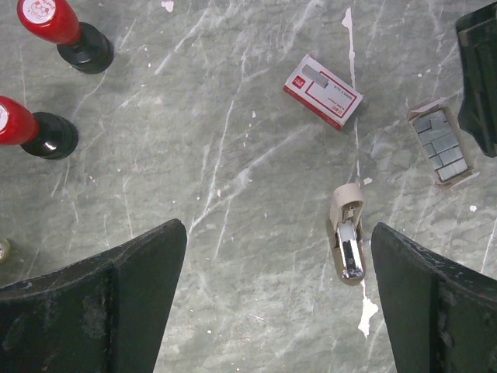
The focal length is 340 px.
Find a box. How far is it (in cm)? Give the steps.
Location: (313, 85)
Edges: (293, 70), (351, 114)
Apparent size = sqrt((351 - 293)**2 + (114 - 70)**2) = 73 px
True size ~ 6.8 cm
Distance from the camera = focal length * true size / apparent size = 340 * 6.8 / 73 = 31.7 cm
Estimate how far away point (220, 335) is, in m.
0.315
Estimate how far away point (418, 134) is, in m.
0.338
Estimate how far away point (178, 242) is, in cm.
13.9
